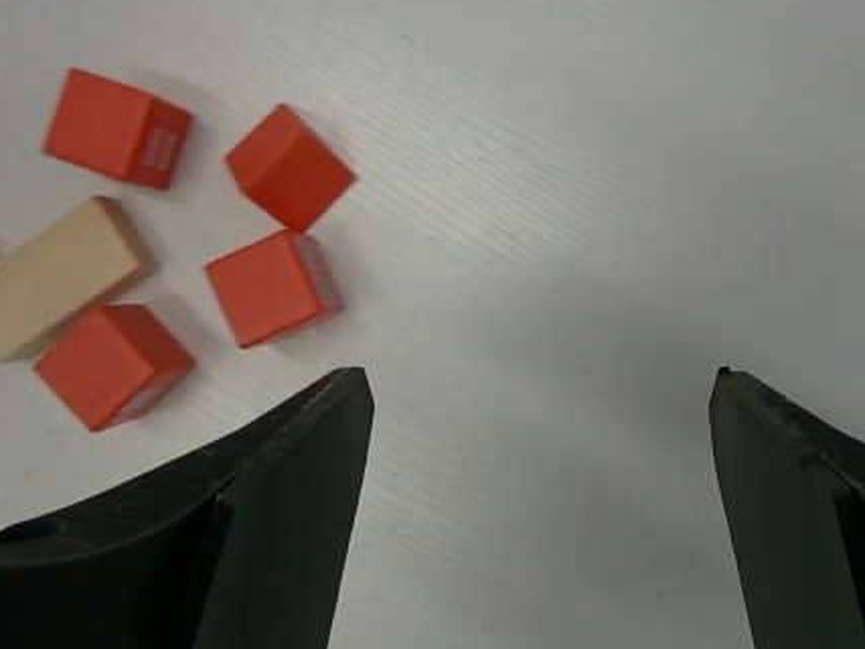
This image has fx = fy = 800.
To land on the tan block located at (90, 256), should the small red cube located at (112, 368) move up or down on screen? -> Up.
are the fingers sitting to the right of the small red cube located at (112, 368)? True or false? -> True.
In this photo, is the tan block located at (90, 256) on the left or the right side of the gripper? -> Left.
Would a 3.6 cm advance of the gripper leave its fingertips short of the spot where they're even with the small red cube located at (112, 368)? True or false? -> True.
